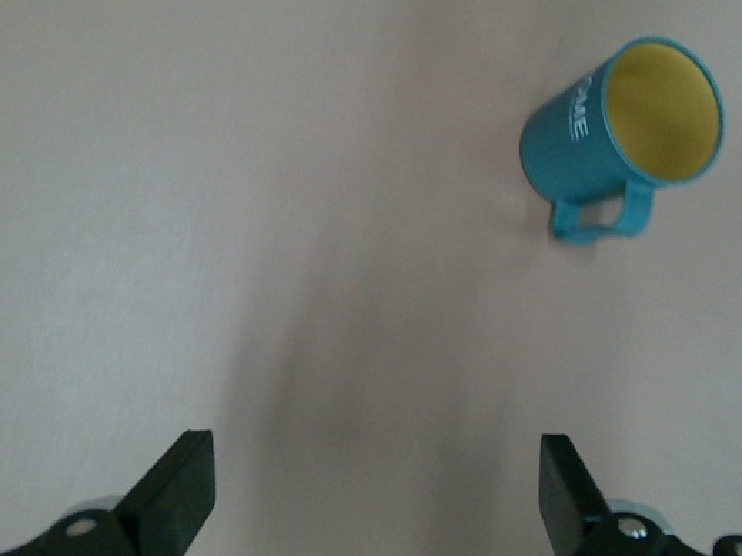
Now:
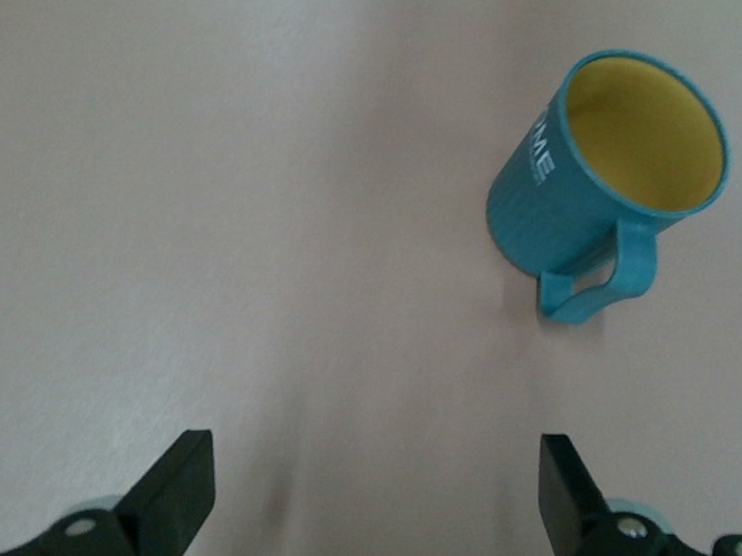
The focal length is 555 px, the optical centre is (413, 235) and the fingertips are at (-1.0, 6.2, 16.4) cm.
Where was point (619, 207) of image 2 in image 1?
[632, 173]
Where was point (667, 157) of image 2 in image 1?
[675, 126]
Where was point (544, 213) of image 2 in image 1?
[570, 161]
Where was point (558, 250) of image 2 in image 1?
[575, 189]
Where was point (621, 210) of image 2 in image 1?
[632, 175]
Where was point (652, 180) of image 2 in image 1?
[660, 146]
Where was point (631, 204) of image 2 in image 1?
[641, 173]
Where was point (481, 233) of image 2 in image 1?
[513, 157]
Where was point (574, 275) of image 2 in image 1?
[584, 206]
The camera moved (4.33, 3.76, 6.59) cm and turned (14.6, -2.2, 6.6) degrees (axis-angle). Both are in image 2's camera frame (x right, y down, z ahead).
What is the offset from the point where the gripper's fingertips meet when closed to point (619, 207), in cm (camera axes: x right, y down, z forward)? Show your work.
Same point in image 1: (632, 173)
Lens distortion: small
Corrected for the turn = (632, 173) rotated by (-14.6, 2.2, -6.6) degrees = (656, 289)
Parallax in y = 289 - 207 = 82 px
Pixels from centre = 289 - 235 = 54 px
Depth = (focal length · move down - pixels from centre · move ahead) / parallax = (555 · 3.76 - 54 · 6.59) / 82 = (2086.8 - 355.86) / 82 = 1730.94 / 82 = 21.1 cm
Right of the camera = (x - centre x) · depth / focal length = (619 - 413) · 21.1 / 555 = 7.8 cm
Down from the camera = (y - centre y) · depth / focal length = (207 - 235) · 21.1 / 555 = -1.1 cm
Offset = (right, down, depth) - fingertips = (7.8, -1.1, 21.1) - (-1.0, 6.2, 16.4) = (8.8, -7.3, 4.7) cm
Between the fingers? no
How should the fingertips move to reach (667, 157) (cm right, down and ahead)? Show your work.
Same point in image 1: (675, 126)
Lens distortion: small
Corrected for the turn = (675, 126) rotated by (-14.6, 2.2, -6.6) degrees = (689, 237)
Parallax in y = 237 - 157 = 80 px
Pixels from centre = 237 - 235 = 2 px
Depth = (focal length · move down - pixels from centre · move ahead) / parallax = (555 · 3.76 - 2 · 6.59) / 80 = (2086.8 - 13.18) / 80 = 2073.62 / 80 = 25.9 cm
Right of the camera = (x - centre x) · depth / focal length = (667 - 413) · 25.9 / 555 = 11.9 cm
Down from the camera = (y - centre y) · depth / focal length = (157 - 235) · 25.9 / 555 = -3.6 cm
Offset = (right, down, depth) - fingertips = (11.9, -3.6, 25.9) - (-1.0, 6.2, 16.4) = (12.9, -9.8, 9.5) cm
Between the fingers? no
